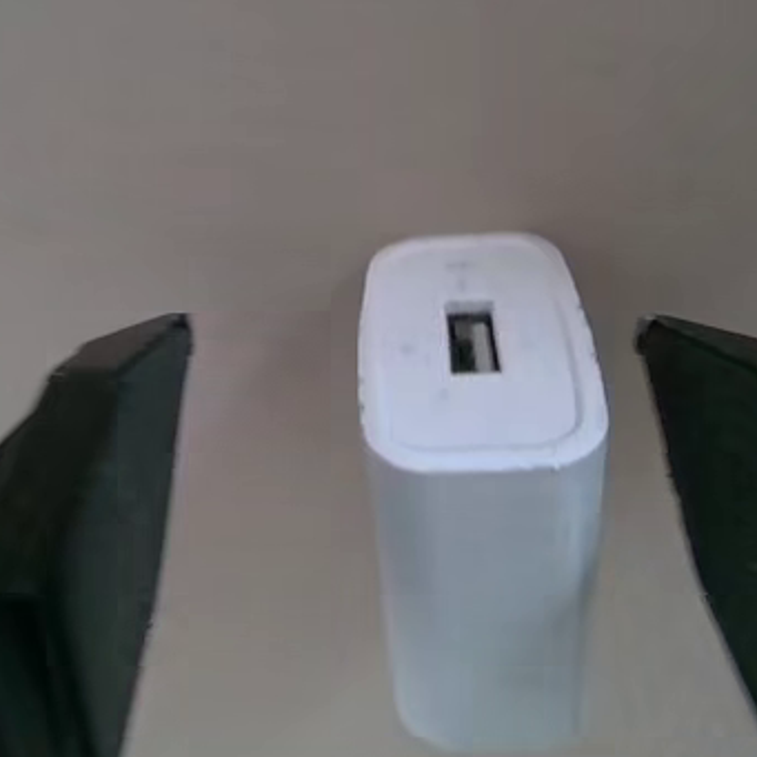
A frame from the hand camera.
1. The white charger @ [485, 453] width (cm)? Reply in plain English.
The true width of the white charger @ [485, 453] is 2.3 cm.
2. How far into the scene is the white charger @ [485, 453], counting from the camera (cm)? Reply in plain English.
The range from the camera to the white charger @ [485, 453] is 8.2 cm.
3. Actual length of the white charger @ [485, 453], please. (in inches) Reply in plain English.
Physically, the white charger @ [485, 453] is about 2.4 in in length.
